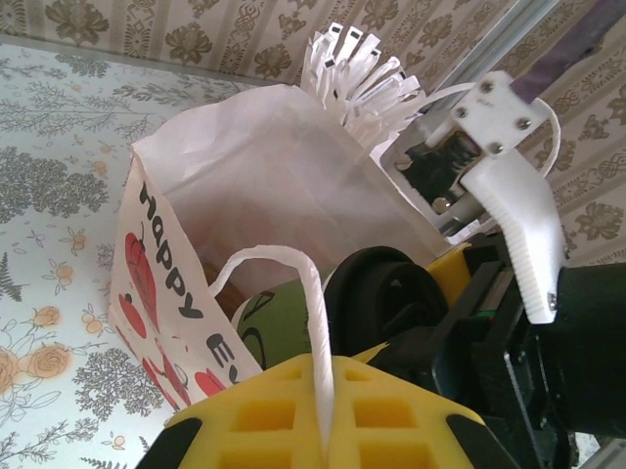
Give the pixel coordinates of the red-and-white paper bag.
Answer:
(236,166)

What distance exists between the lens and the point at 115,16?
0.498 m

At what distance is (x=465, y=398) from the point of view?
11.4cm

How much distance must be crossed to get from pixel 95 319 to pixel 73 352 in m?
0.033

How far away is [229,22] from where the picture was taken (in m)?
0.559

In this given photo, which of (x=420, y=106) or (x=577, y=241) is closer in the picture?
(x=420, y=106)

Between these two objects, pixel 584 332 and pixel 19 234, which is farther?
pixel 19 234

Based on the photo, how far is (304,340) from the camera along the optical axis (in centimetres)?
17.8

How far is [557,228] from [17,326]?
0.400m

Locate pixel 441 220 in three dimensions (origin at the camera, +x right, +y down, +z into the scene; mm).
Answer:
(43, -5, 131)

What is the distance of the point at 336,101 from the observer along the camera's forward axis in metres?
0.332

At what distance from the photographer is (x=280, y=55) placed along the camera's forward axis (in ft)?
2.101

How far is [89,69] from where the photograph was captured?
485 mm

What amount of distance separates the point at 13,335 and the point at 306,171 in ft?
0.943

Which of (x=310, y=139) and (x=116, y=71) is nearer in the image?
(x=310, y=139)

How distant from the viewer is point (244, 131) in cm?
23.2

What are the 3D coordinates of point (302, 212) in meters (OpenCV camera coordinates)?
(-0.010, -0.016, 0.275)

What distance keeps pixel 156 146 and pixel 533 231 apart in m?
0.165
